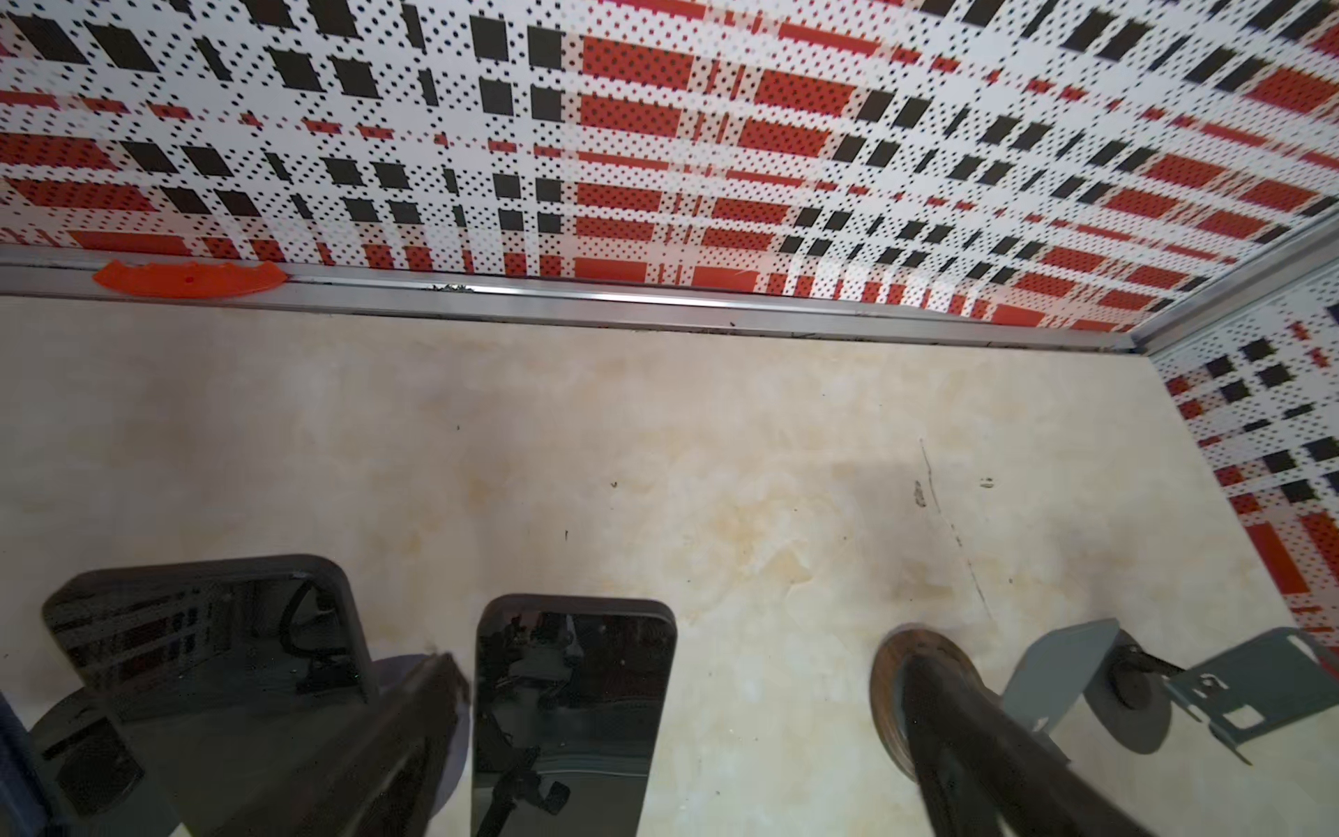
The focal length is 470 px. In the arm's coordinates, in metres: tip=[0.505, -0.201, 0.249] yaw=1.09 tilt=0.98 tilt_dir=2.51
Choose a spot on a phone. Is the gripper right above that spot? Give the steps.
Phone: at (572, 710)
Spot straight below the gripper: (620, 687)
Offset right in the image ≈ -0.017 m
Offset up in the image ≈ -0.007 m
Image right, in the arm's axes = (cos(yaw), sin(yaw)) = (cos(1.09), sin(1.09)) = (0.462, 0.887)
Image up, in the arm's axes = (-sin(yaw), cos(yaw)) = (-0.887, 0.462)
Move = offset right × image right + offset up × image up = -0.017 × (0.462, 0.887) + (-0.007) × (-0.887, 0.462) = (-0.002, -0.018) m
Target = tip + move = (0.505, -0.201) + (-0.002, -0.018) = (0.503, -0.219) m
Length of the move = √((-0.002)² + (-0.018)²) = 0.018 m
Lined up (within 0.02 m)? 0.018 < 0.02, so yes
